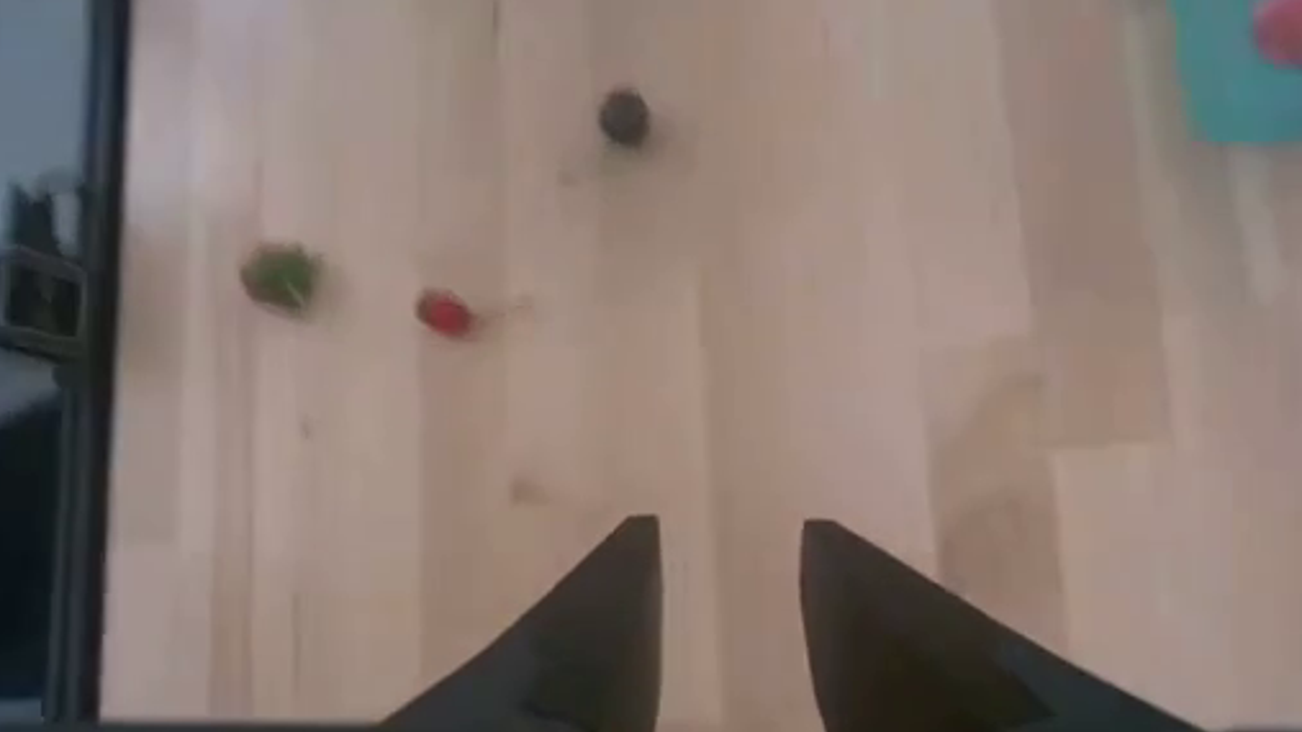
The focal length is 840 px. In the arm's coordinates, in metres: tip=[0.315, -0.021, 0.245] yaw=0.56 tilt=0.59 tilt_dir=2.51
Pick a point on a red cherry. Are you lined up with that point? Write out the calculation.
Red cherry: pixel (442, 312)
Going straight down, the gripper lands at: (819, 591)
Gap right in the image ≈ -0.168 m
Gap up in the image ≈ 0.128 m
Image right, in the arm's axes = (cos(yaw), sin(yaw)) = (cos(0.56), sin(0.56)) = (0.847, 0.531)
Image up, in the arm's axes = (-sin(yaw), cos(yaw)) = (-0.531, 0.847)
Move = gap right × image right + gap up × image up = -0.168 × (0.847, 0.531) + 0.128 × (-0.531, 0.847) = (-0.210, 0.019) m
Target = tip + move = (0.315, -0.021) + (-0.210, 0.019) = (0.105, -0.002) m
Distance to move = √((-0.210)² + 0.019²) = 0.211 m
Lined up (within 0.02 m)? 0.211 ≥ 0.02, so no
